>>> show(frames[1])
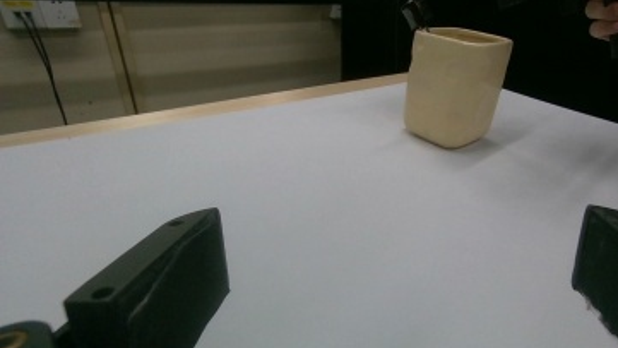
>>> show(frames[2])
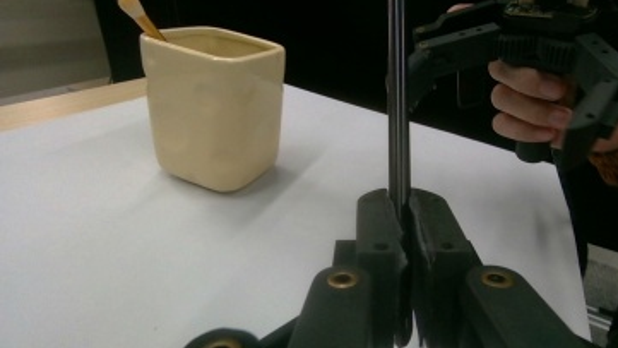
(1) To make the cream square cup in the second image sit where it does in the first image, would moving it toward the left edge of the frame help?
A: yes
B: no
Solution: B
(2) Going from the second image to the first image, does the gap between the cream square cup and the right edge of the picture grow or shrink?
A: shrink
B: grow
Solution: A
